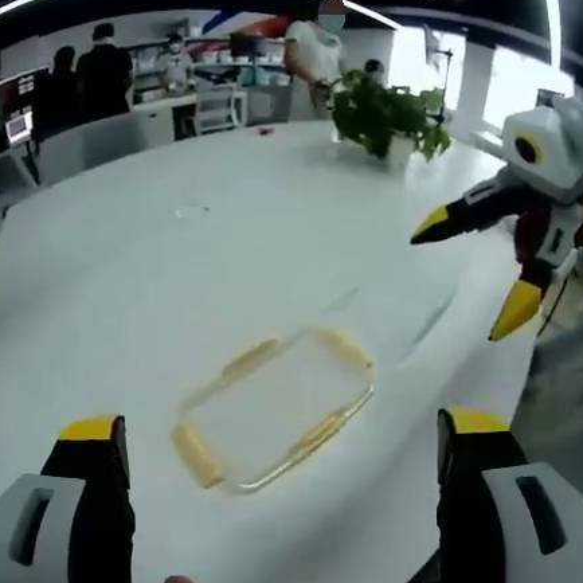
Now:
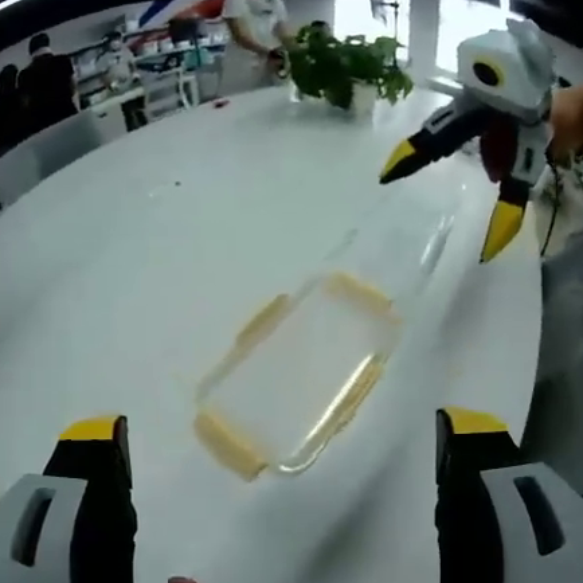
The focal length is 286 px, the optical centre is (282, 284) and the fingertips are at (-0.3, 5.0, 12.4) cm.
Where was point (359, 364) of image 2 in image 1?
[326, 413]
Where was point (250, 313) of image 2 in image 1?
[241, 350]
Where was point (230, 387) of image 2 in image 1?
[209, 408]
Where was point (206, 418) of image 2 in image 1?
[182, 429]
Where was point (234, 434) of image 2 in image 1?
[202, 447]
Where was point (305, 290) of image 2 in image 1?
[295, 338]
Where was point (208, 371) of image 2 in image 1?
[191, 392]
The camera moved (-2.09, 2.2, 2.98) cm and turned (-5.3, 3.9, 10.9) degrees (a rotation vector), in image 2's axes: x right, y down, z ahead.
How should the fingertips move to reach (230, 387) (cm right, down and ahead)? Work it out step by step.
Same point in image 1: (209, 408)
Lens distortion: too large to triangulate
Depth by eye ≈ 22.2 cm
Right of the camera ≈ -4.3 cm
Down from the camera ≈ 8.5 cm
From the fingertips = (right, down, depth) − fingertips = (-4.3, 8.5, 22.2) − (-0.3, 5.0, 12.4) = (-4.0, 3.5, 9.8) cm
If I closed now, would that point be between the fingertips? no
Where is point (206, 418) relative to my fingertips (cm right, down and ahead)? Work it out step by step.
Same point in image 1: (182, 429)
Lens distortion: too large to triangulate
Depth by eye ≈ 20.4 cm
Right of the camera ≈ -6.1 cm
Down from the camera ≈ 10.7 cm
From the fingertips = (right, down, depth) − fingertips = (-6.1, 10.7, 20.4) − (-0.3, 5.0, 12.4) = (-5.8, 5.7, 8.0) cm
If I closed now, would that point be between the fingertips? no
